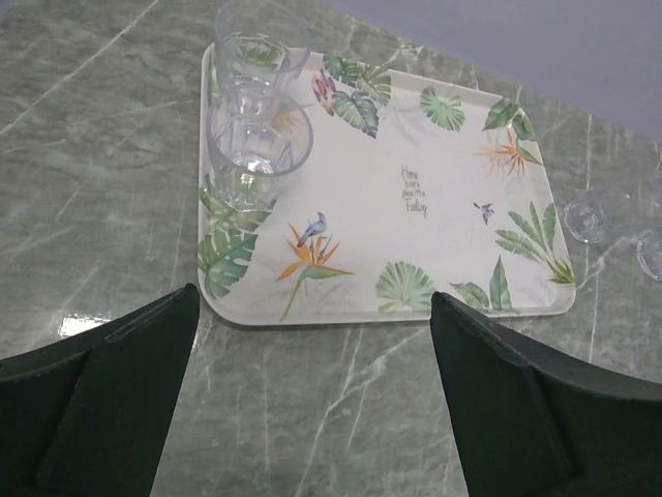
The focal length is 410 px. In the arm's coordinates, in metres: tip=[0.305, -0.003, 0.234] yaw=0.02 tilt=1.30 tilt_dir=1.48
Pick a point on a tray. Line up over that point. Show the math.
Tray: at (421, 185)
Going straight down, the gripper lands at: (228, 365)
Offset right in the picture ≈ 0.195 m
Offset up in the picture ≈ 0.211 m
Picture right, in the arm's axes = (cos(yaw), sin(yaw)) = (cos(0.02), sin(0.02)) = (1.000, 0.020)
Picture up, in the arm's axes = (-sin(yaw), cos(yaw)) = (-0.020, 1.000)
Move = offset right · picture right + offset up · picture up = 0.195 · (1.000, 0.020) + 0.211 · (-0.020, 1.000) = (0.191, 0.215) m
New position = tip + move = (0.305, -0.003) + (0.191, 0.215) = (0.496, 0.212) m
Length of the move = √(0.191² + 0.215²) = 0.288 m
Lined up before the move (within 0.02 m)? 0.288 ≥ 0.02, so no
